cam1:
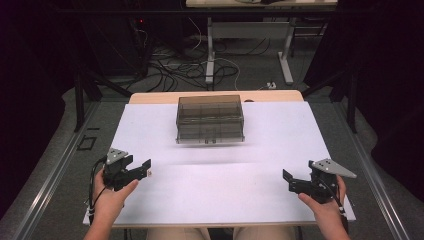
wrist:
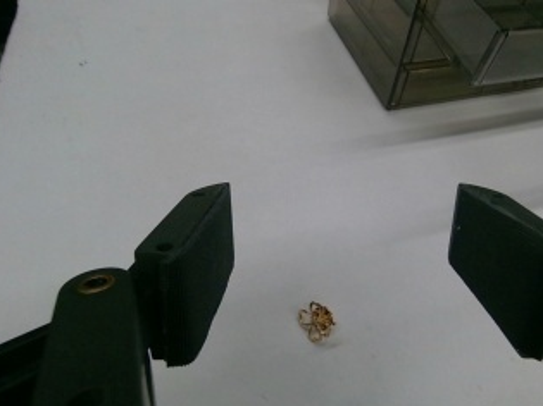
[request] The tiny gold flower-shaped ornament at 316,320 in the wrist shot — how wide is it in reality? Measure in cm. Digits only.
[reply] 1.5
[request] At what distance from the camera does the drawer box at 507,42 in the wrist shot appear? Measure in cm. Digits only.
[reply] 16.9
